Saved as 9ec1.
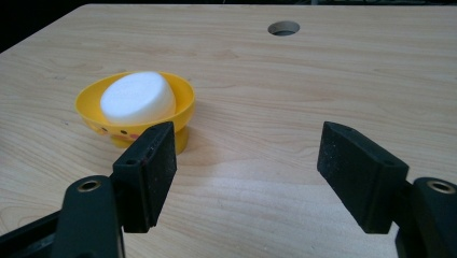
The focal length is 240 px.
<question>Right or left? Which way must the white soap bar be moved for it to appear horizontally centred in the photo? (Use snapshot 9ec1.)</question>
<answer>Right.</answer>
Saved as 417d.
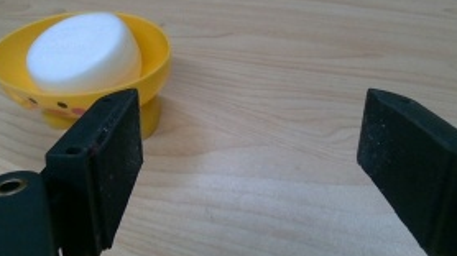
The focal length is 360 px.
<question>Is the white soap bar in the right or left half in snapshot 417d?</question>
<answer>Left.</answer>
